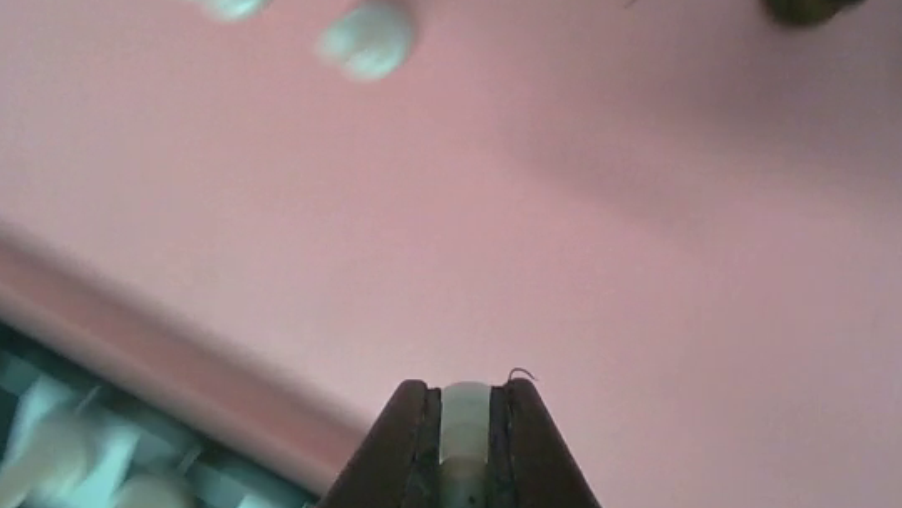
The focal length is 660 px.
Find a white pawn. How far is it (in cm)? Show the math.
Location: (369, 42)
Endpoints: (344, 15), (396, 67)
Apparent size = √((396 - 344)² + (67 - 15)²) = 74 px
True size ≈ 1.6 cm
Distance = focal length × true size / apparent size = 660 × 1.6 / 74 = 14.3 cm
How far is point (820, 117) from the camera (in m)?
0.13
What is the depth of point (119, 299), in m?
0.17
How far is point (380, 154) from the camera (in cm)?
15.3
